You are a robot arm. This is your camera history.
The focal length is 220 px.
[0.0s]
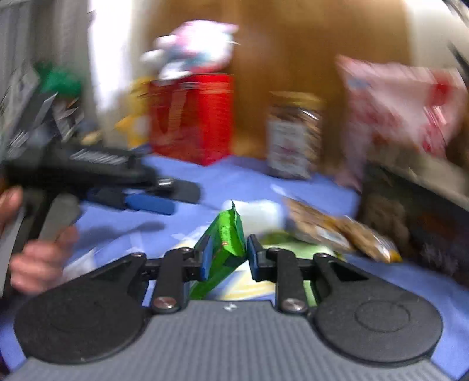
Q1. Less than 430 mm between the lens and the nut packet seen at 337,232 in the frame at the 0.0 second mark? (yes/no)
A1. Yes

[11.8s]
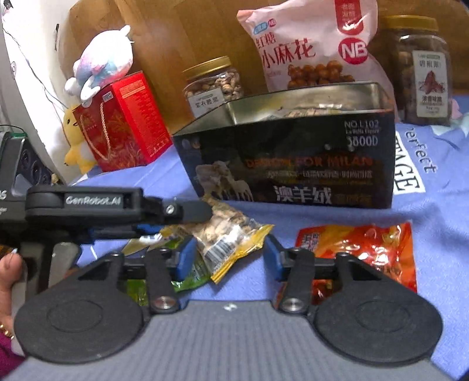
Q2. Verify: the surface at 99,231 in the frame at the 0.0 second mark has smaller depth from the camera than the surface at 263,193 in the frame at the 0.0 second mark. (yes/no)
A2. Yes

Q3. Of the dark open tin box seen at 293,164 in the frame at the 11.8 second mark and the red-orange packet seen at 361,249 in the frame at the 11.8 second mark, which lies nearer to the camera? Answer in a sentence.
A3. The red-orange packet is the nearer one.

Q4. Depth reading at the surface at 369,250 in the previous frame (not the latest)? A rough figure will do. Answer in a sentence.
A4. Its depth is about 172 mm.

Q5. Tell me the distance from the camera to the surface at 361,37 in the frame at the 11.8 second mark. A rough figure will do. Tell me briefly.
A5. Roughly 202 mm from the viewpoint.

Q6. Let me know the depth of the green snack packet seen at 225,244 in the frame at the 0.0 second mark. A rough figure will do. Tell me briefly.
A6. 126 mm.

